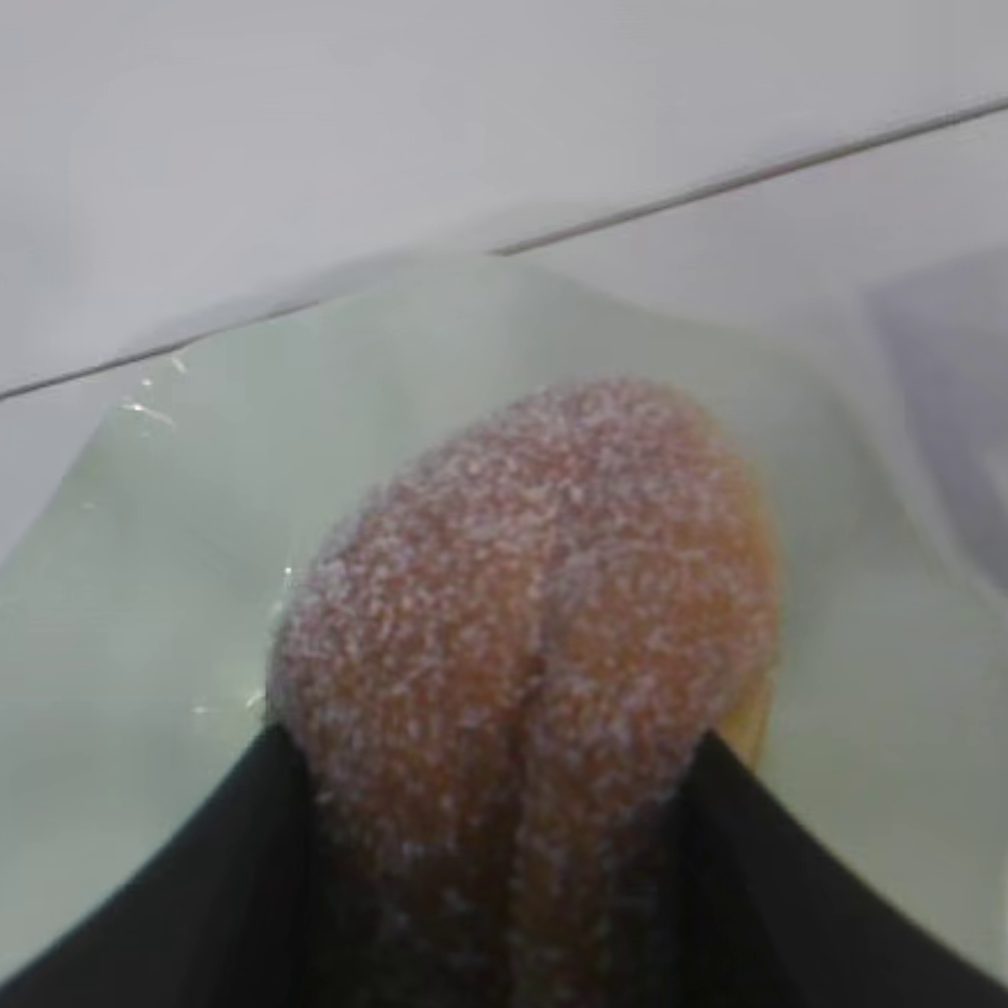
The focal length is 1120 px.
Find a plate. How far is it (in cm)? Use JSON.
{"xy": [111, 658], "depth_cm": 25.6}
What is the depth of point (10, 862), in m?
0.23
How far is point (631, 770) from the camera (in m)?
0.10
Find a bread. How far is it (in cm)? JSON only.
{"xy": [514, 647], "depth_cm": 9.9}
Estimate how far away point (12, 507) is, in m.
0.30
